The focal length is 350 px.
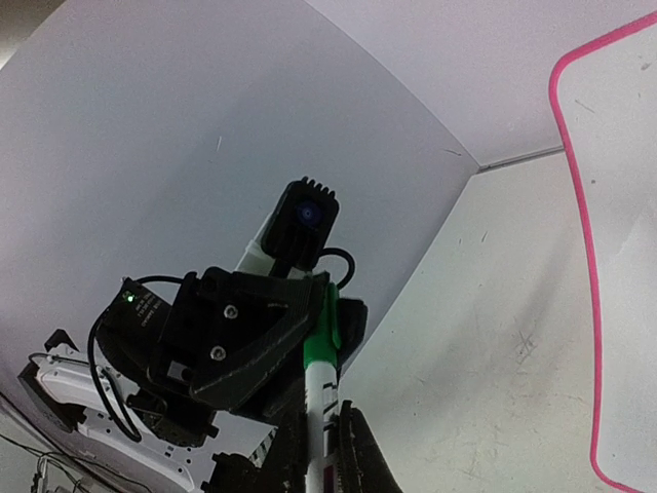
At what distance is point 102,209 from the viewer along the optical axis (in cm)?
55.3

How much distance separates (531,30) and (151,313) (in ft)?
2.011

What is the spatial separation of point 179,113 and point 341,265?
16.85 inches

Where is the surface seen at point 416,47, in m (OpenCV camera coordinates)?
(0.189, -0.395, 0.609)

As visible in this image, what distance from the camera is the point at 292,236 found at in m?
0.215

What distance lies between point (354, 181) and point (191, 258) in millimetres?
349

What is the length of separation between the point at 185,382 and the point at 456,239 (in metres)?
0.597

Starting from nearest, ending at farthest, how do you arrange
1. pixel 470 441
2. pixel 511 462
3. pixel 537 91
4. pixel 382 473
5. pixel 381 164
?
pixel 382 473
pixel 511 462
pixel 470 441
pixel 537 91
pixel 381 164

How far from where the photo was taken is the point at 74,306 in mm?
536

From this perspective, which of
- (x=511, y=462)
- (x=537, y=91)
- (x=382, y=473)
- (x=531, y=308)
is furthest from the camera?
(x=537, y=91)

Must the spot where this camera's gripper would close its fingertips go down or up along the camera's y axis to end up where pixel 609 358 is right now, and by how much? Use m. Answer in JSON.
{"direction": "down", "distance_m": 0.020}

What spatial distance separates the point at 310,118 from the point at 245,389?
0.623 metres

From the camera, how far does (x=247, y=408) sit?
14.8cm

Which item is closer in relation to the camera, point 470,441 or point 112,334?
point 112,334

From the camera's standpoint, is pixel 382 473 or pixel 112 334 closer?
pixel 382 473

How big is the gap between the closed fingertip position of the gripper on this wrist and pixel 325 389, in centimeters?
1.1

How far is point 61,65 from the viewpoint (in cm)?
51.1

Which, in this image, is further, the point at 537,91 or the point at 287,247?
the point at 537,91

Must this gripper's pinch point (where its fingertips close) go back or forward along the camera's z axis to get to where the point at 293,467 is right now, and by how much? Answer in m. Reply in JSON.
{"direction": "back", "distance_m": 0.025}

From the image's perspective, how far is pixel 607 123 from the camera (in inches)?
5.50

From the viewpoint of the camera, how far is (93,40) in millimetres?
530

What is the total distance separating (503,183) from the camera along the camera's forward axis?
2.062 feet

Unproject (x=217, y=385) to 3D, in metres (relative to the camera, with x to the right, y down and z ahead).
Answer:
(-0.044, 0.059, 0.138)

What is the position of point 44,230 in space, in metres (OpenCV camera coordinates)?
(-0.509, -0.031, 0.517)

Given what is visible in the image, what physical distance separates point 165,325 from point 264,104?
1.886ft

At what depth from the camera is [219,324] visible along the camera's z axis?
0.161m

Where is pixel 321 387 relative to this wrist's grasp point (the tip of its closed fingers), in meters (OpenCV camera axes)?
(-0.002, -0.010, 0.006)
